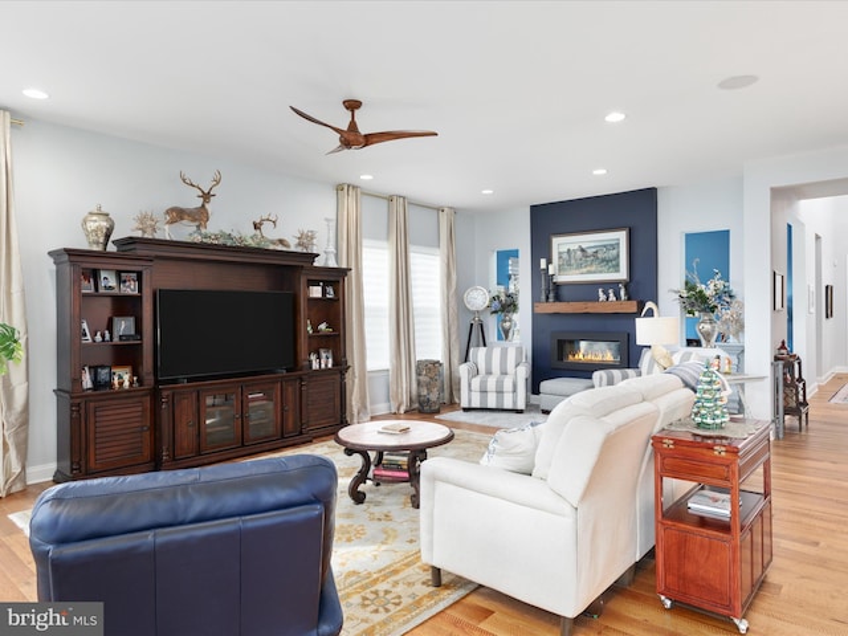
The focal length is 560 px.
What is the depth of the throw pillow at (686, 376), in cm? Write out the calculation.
Edges: (664, 371), (696, 390)
True size ≈ 22.1 cm
Apparent size = √((696 - 664)² + (390 - 371)²) = 37 px
Distance = focal length × true size / apparent size = 560 × 22.1 / 37 = 334.5 cm
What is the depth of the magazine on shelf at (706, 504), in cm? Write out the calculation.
Edges: (687, 501), (730, 510)
True size ≈ 19.7 cm
Apparent size = √((730 - 687)² + (510 - 501)²) = 44 px
Distance = focal length × true size / apparent size = 560 × 19.7 / 44 = 250.7 cm
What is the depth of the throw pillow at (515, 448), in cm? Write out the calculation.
Edges: (531, 422), (520, 473)
True size ≈ 23.5 cm
Apparent size = √((531 - 520)² + (473 - 422)²) = 52 px
Distance = focal length × true size / apparent size = 560 × 23.5 / 52 = 253.1 cm
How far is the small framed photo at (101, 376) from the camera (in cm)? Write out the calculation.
Edges: (99, 365), (99, 390)
True size ≈ 20.2 cm
Apparent size = 390 - 365 = 25 px
Distance = focal length × true size / apparent size = 560 × 20.2 / 25 = 452.5 cm
